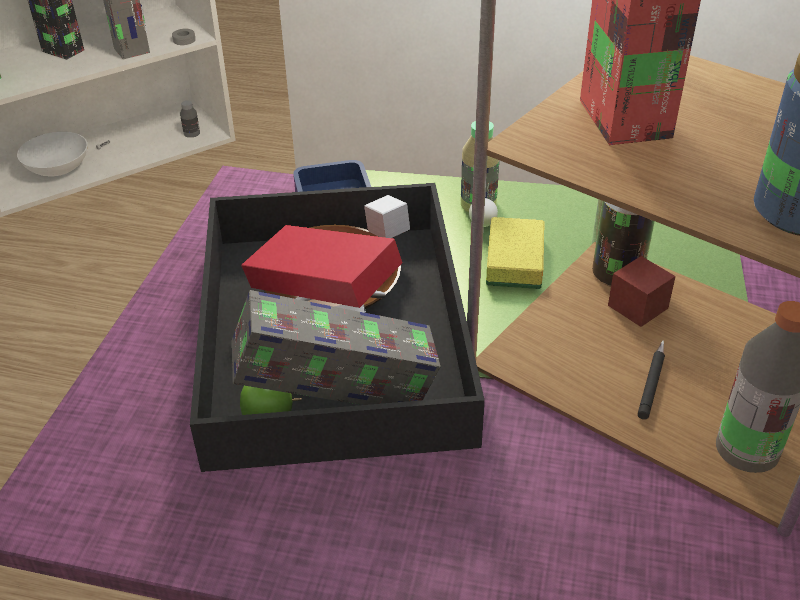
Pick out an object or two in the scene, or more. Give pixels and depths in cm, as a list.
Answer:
- sponge (515, 253): 123.0 cm
- box (331, 352): 96.2 cm

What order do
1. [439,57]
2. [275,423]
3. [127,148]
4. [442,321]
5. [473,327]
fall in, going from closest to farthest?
[275,423] → [473,327] → [442,321] → [439,57] → [127,148]

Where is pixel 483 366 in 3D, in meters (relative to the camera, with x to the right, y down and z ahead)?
(0.097, 0.078, 1.111)

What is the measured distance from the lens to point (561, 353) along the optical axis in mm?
1125

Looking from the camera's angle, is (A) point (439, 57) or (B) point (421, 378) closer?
(B) point (421, 378)

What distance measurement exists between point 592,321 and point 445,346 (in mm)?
185

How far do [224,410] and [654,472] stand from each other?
0.473 m

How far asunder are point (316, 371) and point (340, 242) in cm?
21.1

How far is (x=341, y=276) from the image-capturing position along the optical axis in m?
1.068

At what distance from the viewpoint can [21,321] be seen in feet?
7.031

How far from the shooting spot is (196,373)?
3.320 ft

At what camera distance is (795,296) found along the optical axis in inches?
47.64

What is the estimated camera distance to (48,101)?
2.629 m

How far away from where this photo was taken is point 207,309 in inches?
43.29

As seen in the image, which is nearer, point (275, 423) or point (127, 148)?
point (275, 423)

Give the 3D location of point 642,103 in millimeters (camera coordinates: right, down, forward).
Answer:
(229, -185, 897)

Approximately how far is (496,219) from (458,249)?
0.214ft

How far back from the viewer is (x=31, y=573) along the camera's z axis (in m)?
1.649
